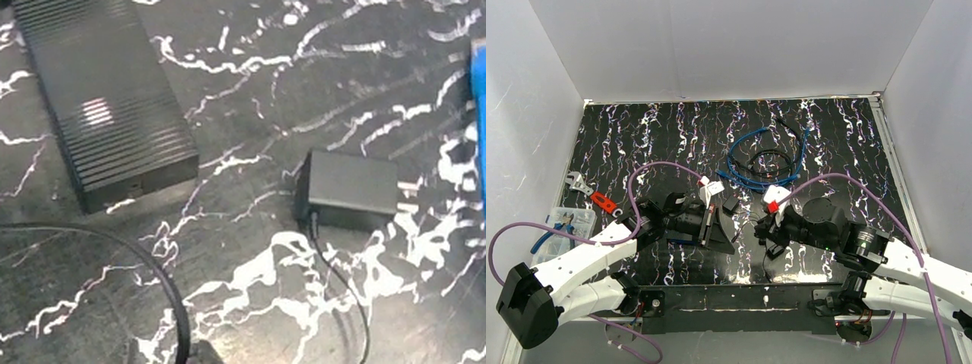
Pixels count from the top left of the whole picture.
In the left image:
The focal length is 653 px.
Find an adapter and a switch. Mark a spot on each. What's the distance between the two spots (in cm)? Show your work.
Adapter: pixel (353, 186), depth ≈ 34.5 cm
Switch: pixel (111, 82), depth ≈ 35.7 cm
Difference in the image plane ≈ 14.2 cm
Depth difference = 35.7 - 34.5 = 1.2 cm
Distance = √(difference in the image plane² + depth difference²) = √(14.2² + 1.2²) = 14.3 cm
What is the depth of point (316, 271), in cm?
35.8
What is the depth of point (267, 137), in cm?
38.1
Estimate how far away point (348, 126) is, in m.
0.386
